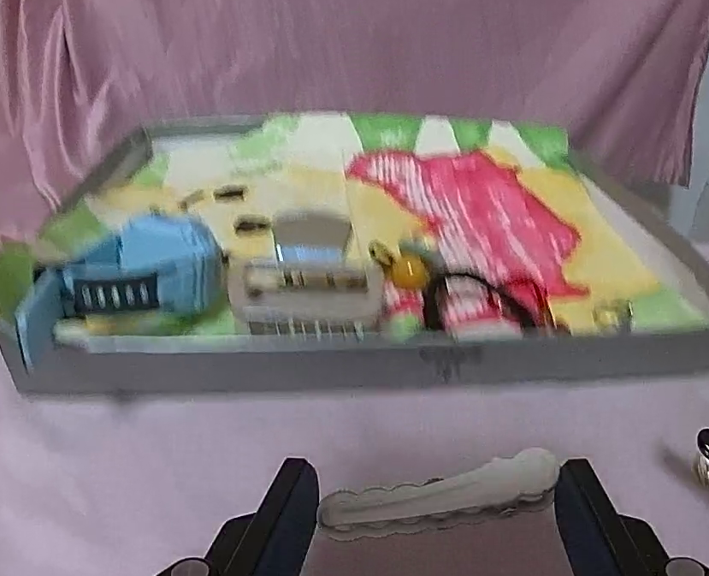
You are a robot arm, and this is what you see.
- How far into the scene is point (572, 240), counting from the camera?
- 32.3cm
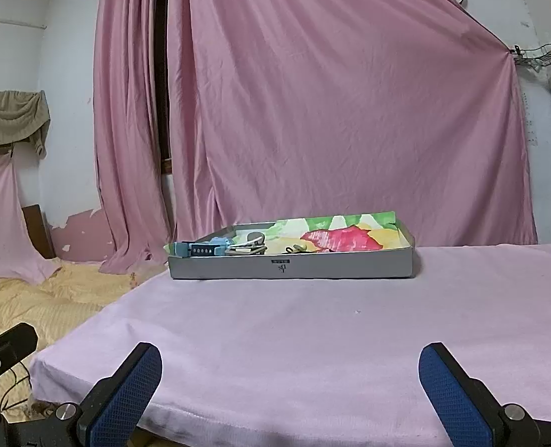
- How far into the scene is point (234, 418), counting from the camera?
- 15.6cm
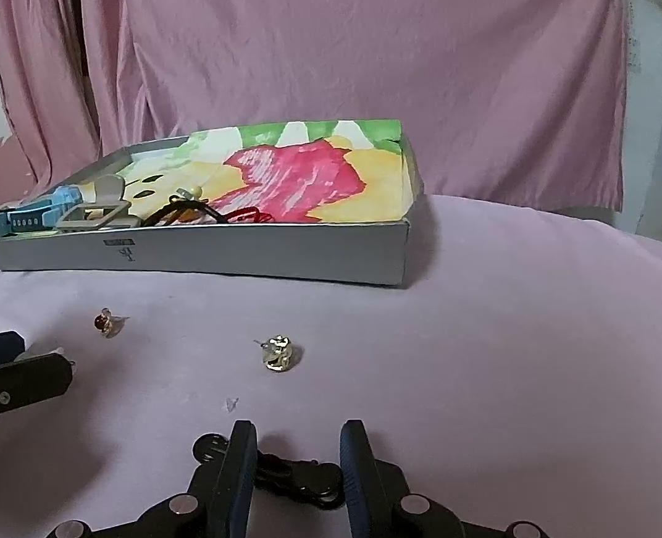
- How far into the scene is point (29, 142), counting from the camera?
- 127.4cm
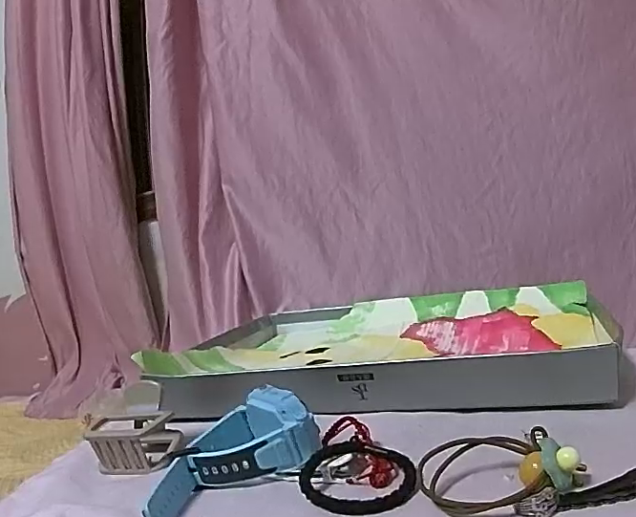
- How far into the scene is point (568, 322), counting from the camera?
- 49.4cm
